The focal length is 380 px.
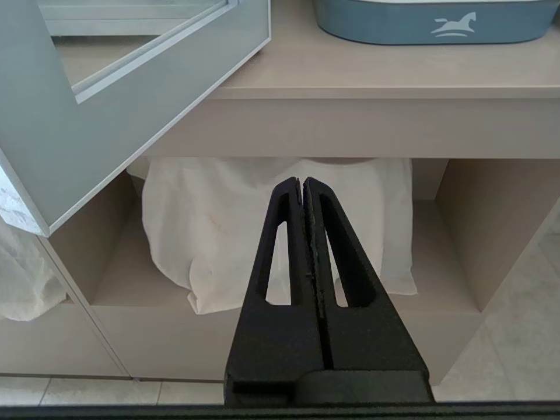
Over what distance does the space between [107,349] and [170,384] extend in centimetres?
22.5

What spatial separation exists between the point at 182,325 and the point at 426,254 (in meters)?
0.582

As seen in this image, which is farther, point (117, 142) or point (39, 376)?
point (39, 376)

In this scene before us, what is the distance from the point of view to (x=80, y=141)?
244mm

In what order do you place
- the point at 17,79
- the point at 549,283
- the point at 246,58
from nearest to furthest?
the point at 17,79, the point at 246,58, the point at 549,283

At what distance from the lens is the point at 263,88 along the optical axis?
437 millimetres

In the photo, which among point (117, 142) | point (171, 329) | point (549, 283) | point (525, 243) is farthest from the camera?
point (549, 283)

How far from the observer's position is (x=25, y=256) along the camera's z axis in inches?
30.98

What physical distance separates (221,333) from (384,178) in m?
0.498

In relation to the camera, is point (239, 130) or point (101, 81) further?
point (239, 130)

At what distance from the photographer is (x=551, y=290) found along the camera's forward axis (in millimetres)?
1318

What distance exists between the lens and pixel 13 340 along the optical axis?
0.904 metres

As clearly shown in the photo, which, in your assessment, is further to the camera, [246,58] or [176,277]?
[176,277]

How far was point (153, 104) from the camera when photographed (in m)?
0.308

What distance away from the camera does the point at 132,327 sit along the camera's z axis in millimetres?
848

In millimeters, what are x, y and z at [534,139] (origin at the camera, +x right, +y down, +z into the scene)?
(326, -90, 489)

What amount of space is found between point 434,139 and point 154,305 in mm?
630

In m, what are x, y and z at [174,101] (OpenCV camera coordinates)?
(-0.095, -0.097, 0.333)

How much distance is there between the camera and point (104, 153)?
0.874 feet

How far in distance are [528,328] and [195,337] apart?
3.477ft

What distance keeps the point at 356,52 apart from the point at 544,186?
37.1cm

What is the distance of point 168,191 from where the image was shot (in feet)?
2.241

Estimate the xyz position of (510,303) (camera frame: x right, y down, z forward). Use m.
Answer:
(0.765, 0.312, 1.268)
